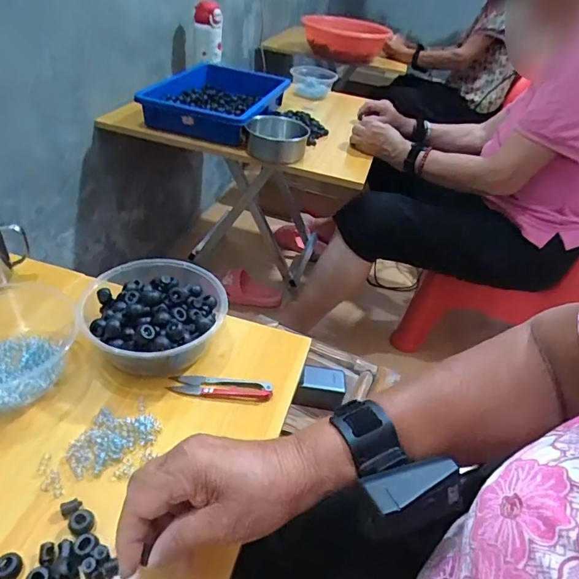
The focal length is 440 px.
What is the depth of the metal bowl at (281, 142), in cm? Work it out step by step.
Endpoints: (246, 139), (308, 139)
Actual span ≈ 12.7 cm
Span in the image = 308 − 246 = 62 px
Depth = focal length × actual span / span in the image = 440 × 12.7 / 62 = 90.1 cm
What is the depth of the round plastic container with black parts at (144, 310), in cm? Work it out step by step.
Endpoints: (78, 308), (228, 307)
Actual span ≈ 15.9 cm
Span in the image = √((228 − 78)² + (308 − 307)²) = 150 px
Depth = focal length × actual span / span in the image = 440 × 15.9 / 150 = 46.6 cm
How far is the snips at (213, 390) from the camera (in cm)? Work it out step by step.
Endpoints: (168, 387), (272, 395)
Actual span ≈ 10.5 cm
Span in the image = √((272 − 168)² + (395 − 387)²) = 104 px
Depth = focal length × actual span / span in the image = 440 × 10.5 / 104 = 44.4 cm
